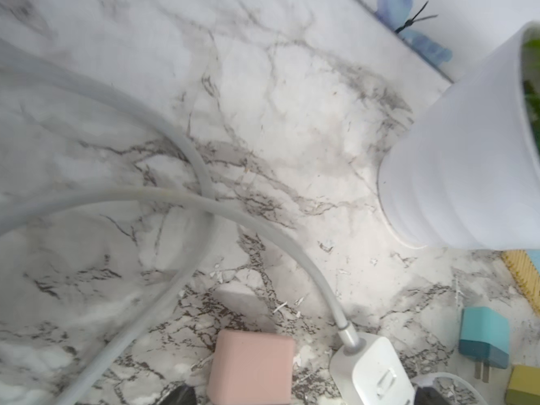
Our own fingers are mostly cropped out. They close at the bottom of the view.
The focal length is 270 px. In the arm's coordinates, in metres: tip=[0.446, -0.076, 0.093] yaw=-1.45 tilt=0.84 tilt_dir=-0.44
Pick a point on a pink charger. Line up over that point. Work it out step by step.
Pink charger: at (250, 378)
Spot straight below the gripper: (248, 367)
Offset right in the image ≈ 0.001 m
Offset up in the image ≈ -0.005 m
Image right, in the arm's axes = (cos(yaw), sin(yaw)) = (cos(-1.45), sin(-1.45)) = (0.121, -0.993)
Image up, in the arm's axes = (-sin(yaw), cos(yaw)) = (0.993, 0.121)
Move = offset right × image right + offset up × image up = 0.001 × (0.121, -0.993) + (-0.005) × (0.993, 0.121) = (-0.005, -0.002) m
Goal = tip + move = (0.446, -0.076) + (-0.005, -0.002) = (0.441, -0.078) m
Distance to move = √((-0.005)² + (-0.002)²) = 0.005 m
Lined up before moving (within 0.02 m)? 0.005 < 0.02, so yes
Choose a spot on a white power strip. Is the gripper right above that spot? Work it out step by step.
White power strip: at (377, 395)
Spot straight below the gripper: (248, 367)
Offset right in the image ≈ 0.089 m
Offset up in the image ≈ -0.025 m
Image right, in the arm's axes = (cos(yaw), sin(yaw)) = (cos(-1.45), sin(-1.45)) = (0.121, -0.993)
Image up, in the arm's axes = (-sin(yaw), cos(yaw)) = (0.993, 0.121)
Move = offset right × image right + offset up × image up = 0.089 × (0.121, -0.993) + (-0.025) × (0.993, 0.121) = (-0.014, -0.091) m
Goal = tip + move = (0.446, -0.076) + (-0.014, -0.091) = (0.432, -0.167) m
Distance to move = √((-0.014)² + (-0.091)²) = 0.092 m
Lined up (within 0.02 m)? 0.092 ≥ 0.02, so no
